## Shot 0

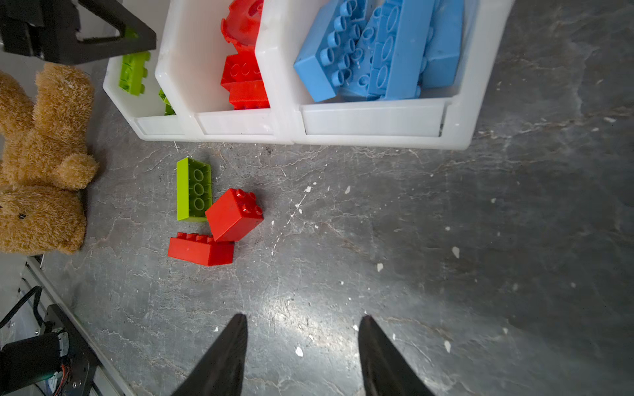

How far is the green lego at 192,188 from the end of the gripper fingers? 7.9 inches.
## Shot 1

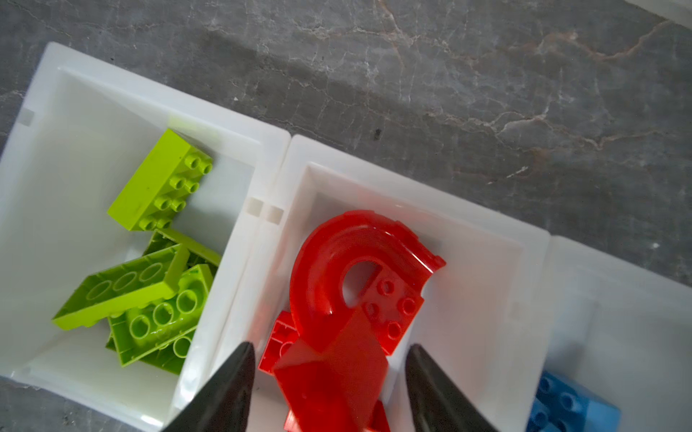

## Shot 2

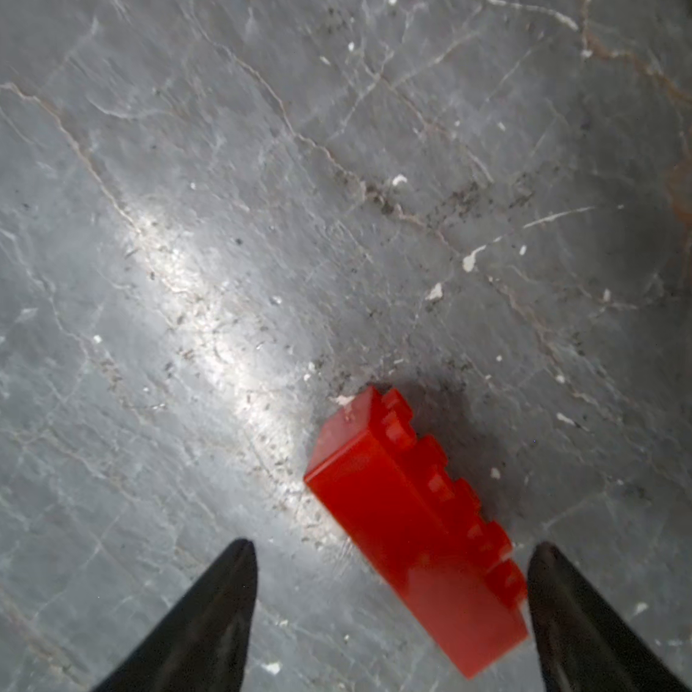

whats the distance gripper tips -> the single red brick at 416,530 About 0.3 inches from the single red brick at 416,530.
